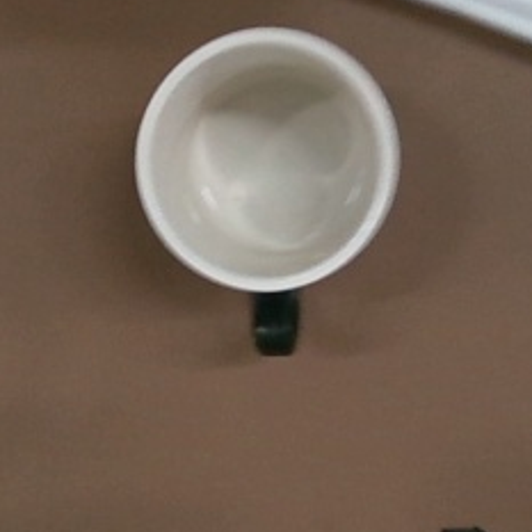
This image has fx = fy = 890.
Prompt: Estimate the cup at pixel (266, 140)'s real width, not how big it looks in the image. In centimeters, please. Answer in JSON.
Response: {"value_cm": 10.0}

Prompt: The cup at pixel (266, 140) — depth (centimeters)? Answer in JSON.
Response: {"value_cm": 39.1}

